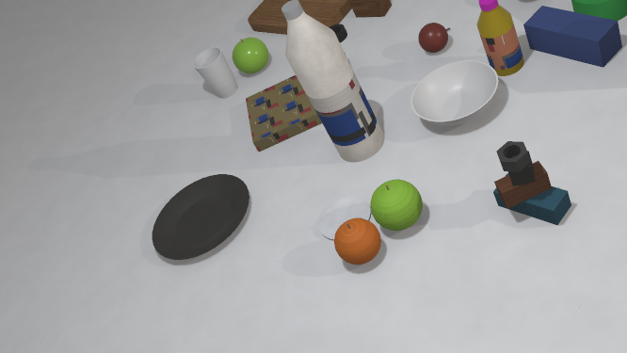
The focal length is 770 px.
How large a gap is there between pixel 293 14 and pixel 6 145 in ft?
3.580

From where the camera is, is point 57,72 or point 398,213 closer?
point 398,213

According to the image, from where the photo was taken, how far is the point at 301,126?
1477mm

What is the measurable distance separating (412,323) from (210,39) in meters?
1.059

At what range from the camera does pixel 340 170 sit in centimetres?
136.5

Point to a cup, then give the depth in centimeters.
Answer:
[216, 72], 162.8 centimeters

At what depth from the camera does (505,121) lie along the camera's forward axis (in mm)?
1280

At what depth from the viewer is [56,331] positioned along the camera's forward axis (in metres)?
1.380

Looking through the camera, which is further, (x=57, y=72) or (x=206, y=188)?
(x=57, y=72)

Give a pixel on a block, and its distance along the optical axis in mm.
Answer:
[573,36], 1271 mm

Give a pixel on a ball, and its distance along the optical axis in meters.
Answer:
(433,38), 1.446 meters

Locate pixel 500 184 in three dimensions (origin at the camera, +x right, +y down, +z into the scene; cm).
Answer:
(26.7, 1.2, 109.7)

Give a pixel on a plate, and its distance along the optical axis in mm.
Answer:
[200, 216], 1430 mm

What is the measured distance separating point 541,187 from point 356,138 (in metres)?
0.350

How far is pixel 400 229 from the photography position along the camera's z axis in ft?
3.877

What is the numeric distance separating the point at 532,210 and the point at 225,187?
0.592m

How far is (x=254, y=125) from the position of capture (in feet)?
4.988

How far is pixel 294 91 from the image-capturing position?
1.545m

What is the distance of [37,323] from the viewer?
142.0 centimetres

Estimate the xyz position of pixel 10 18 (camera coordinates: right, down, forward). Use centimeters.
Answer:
(-101.1, -52.8, 256.7)

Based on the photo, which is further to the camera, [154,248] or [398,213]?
[154,248]
